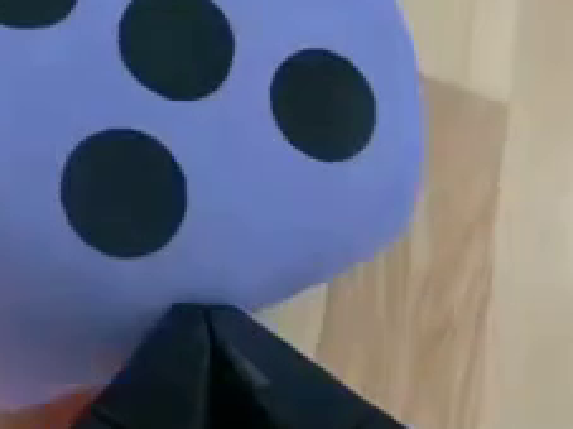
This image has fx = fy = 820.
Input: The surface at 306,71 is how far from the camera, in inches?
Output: ~4.6 inches
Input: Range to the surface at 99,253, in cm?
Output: ~10.0 centimetres
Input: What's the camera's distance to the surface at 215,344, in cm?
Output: ~9.2 centimetres
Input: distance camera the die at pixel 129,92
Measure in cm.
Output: ~10.5 centimetres
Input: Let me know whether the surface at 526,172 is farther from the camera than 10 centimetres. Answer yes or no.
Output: yes
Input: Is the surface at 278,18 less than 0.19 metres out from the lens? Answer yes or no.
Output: yes
